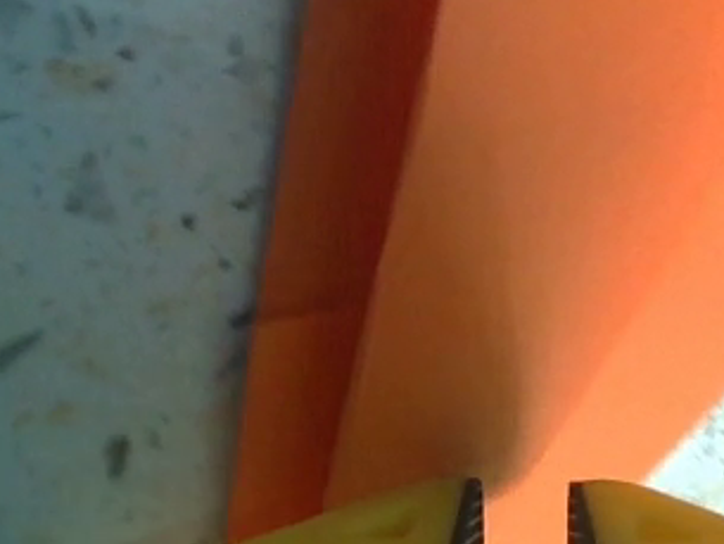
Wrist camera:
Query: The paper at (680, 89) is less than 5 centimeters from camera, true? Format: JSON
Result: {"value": false}
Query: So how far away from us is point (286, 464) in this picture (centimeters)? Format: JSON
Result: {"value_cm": 9.2}
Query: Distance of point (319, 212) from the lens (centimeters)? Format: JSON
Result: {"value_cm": 8.0}
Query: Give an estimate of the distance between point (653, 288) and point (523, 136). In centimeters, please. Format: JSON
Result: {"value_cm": 3.0}
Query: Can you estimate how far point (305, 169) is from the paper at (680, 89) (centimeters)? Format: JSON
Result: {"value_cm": 3.8}
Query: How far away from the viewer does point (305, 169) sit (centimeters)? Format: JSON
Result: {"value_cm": 7.8}
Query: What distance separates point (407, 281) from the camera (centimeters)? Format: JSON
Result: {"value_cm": 8.2}
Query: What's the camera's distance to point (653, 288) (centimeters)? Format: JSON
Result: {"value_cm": 9.9}
